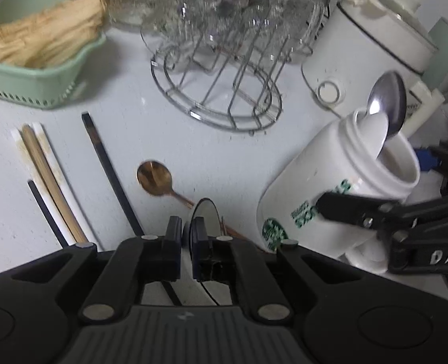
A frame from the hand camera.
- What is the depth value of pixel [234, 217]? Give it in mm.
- 256mm.
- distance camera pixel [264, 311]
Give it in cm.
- 6.5cm.
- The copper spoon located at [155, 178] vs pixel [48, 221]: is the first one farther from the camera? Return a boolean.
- True
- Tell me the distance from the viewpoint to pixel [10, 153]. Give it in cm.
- 20.0cm.
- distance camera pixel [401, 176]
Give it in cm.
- 19.0cm.
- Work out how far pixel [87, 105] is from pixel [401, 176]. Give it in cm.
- 27.7cm.
